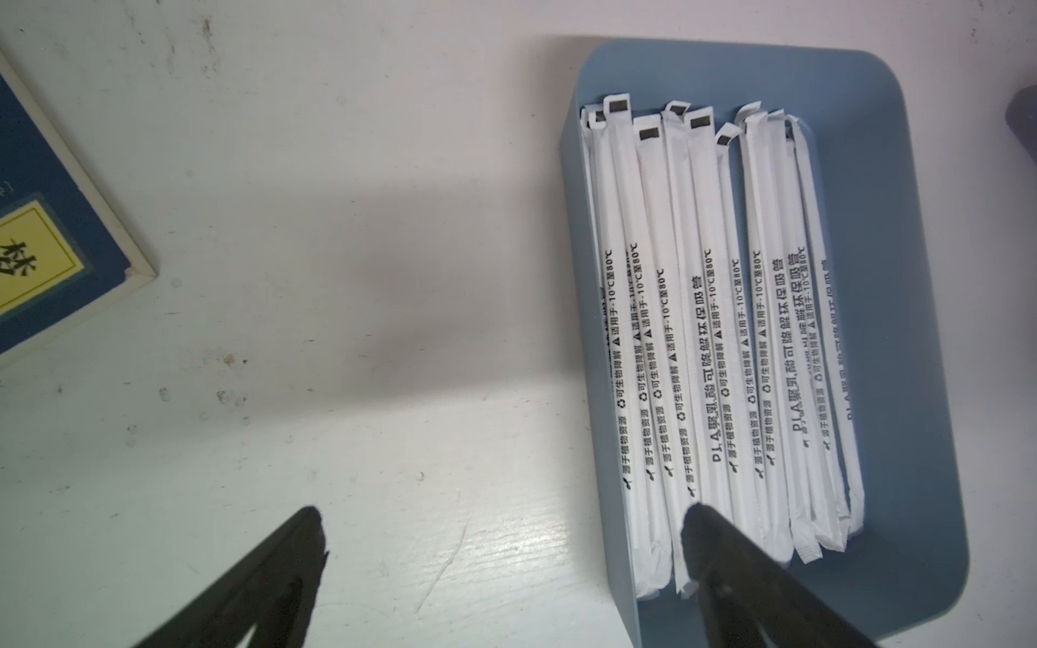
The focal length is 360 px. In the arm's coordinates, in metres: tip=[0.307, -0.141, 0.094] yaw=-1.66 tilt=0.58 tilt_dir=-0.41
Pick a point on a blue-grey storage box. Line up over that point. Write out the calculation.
Blue-grey storage box: at (898, 281)
Spot straight below the gripper: (478, 443)
Offset right in the picture ≈ 0.231 m
Offset up in the picture ≈ 0.077 m
Picture right, in the arm's axes = (cos(yaw), sin(yaw)) = (cos(-1.66), sin(-1.66)) = (-0.089, -0.996)
Picture up, in the arm's axes = (-sin(yaw), cos(yaw)) = (0.996, -0.089)
Move = offset right × picture right + offset up × picture up = 0.231 × (-0.089, -0.996) + 0.077 × (0.996, -0.089) = (0.056, -0.237) m
Target = tip + move = (0.307, -0.141) + (0.056, -0.237) = (0.363, -0.378) m
Distance to move = √(0.056² + (-0.237)²) = 0.244 m
Lined up before moving (within 0.02 m)? 0.244 ≥ 0.02, so no
